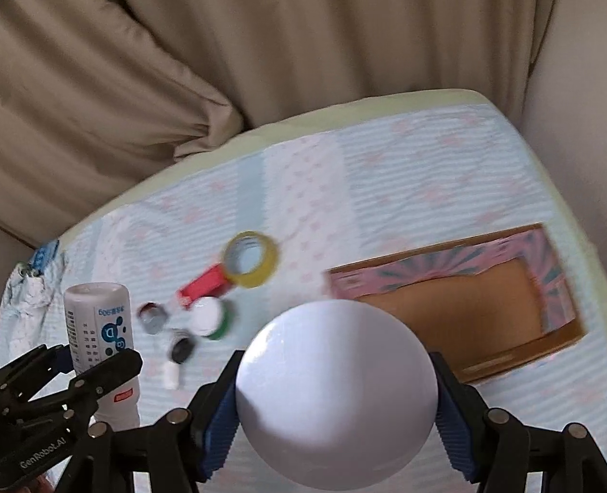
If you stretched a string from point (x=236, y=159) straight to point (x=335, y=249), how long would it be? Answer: 370 millimeters
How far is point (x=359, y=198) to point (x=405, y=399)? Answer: 475 millimeters
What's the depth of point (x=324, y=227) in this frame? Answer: 526 millimeters
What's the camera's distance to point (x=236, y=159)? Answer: 696 millimeters
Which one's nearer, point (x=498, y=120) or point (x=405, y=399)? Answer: Point (x=405, y=399)
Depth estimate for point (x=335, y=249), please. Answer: 500 millimeters
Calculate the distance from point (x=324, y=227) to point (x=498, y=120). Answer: 470 millimeters
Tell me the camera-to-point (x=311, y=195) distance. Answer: 569 millimeters
